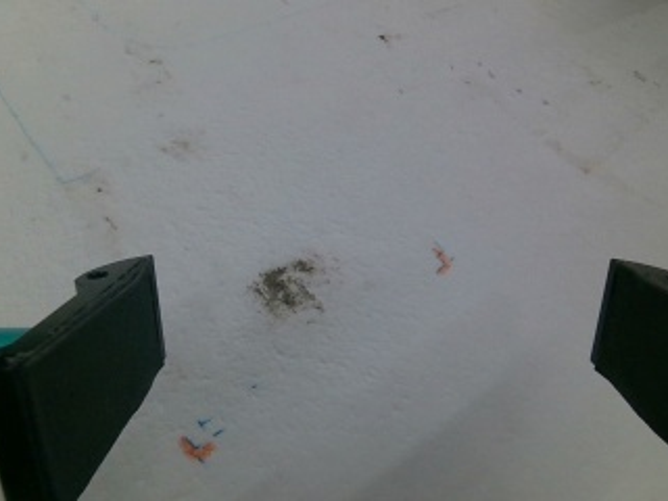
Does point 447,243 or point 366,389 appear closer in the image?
point 366,389

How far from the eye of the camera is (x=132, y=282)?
0.273ft

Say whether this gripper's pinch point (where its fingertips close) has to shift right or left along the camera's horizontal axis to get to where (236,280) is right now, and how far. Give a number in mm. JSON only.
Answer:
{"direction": "left", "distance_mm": 41}

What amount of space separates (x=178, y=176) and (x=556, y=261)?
0.477ft

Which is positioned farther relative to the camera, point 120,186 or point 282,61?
point 282,61

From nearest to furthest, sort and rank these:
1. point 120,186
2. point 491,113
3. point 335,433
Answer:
1. point 335,433
2. point 120,186
3. point 491,113

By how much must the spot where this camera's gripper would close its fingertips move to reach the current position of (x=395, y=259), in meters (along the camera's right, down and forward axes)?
(0.013, -0.004, 0.048)

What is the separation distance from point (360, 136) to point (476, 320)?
0.297 feet

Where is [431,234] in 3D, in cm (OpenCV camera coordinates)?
(3.6, -0.6, 17.0)

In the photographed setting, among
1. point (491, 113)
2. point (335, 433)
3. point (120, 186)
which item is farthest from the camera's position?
point (491, 113)

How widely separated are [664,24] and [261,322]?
334mm

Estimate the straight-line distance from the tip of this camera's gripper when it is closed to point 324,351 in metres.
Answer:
0.04

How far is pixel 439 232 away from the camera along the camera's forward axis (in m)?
0.17

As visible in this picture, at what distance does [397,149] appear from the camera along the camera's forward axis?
0.19 metres

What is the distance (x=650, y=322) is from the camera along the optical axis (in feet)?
0.27

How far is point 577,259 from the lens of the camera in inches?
6.83

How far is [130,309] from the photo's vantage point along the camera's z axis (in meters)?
0.08

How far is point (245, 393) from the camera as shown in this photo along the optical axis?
0.13 metres

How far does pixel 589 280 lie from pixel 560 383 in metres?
0.04

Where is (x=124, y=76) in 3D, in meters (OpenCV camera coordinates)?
(-0.091, -0.075, 0.195)

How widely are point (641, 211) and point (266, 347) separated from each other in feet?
0.55

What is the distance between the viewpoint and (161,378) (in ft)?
0.42

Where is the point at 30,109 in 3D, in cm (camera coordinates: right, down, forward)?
(-12.0, -5.6, 17.7)

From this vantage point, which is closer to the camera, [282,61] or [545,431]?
[545,431]

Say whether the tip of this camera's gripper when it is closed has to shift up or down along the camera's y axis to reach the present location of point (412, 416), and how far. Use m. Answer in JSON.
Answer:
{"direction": "down", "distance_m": 0.041}

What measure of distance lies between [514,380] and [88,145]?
0.17m

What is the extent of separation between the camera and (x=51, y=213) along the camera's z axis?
152 mm
